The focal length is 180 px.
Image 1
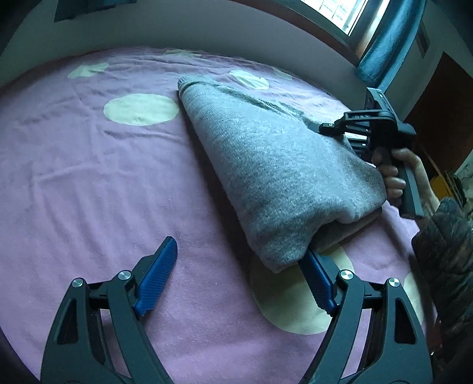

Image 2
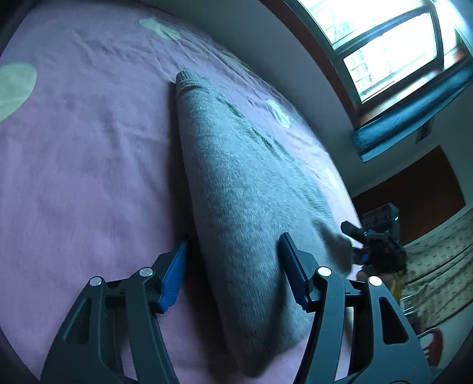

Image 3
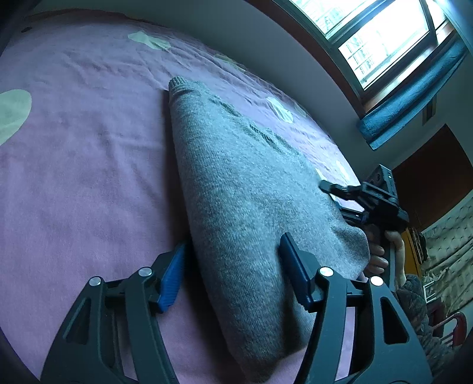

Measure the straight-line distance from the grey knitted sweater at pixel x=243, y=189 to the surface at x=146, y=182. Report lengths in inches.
The surface at x=146, y=182 lies at a distance from the grey knitted sweater at pixel x=243, y=189 of about 2.6 inches.

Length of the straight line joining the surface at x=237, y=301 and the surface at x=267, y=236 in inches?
Measured in 3D, the distance from the surface at x=237, y=301 to the surface at x=267, y=236 is 1.7 inches.

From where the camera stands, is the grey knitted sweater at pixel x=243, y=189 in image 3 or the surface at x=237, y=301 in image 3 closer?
Depth-wise, of the grey knitted sweater at pixel x=243, y=189 in image 3 and the surface at x=237, y=301 in image 3, the nearer is the surface at x=237, y=301 in image 3.

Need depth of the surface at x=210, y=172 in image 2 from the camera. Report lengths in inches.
The surface at x=210, y=172 in image 2 sits 4.4 inches from the camera.

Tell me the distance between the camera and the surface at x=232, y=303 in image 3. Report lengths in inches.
The depth of the surface at x=232, y=303 in image 3 is 3.2 inches.

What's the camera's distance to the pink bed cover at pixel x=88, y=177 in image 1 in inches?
The distance from the camera to the pink bed cover at pixel x=88, y=177 in image 1 comes out to 4.7 inches.

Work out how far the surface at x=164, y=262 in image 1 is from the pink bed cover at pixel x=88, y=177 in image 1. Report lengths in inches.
The real-world distance between the surface at x=164, y=262 in image 1 and the pink bed cover at pixel x=88, y=177 in image 1 is approximately 4.1 inches.

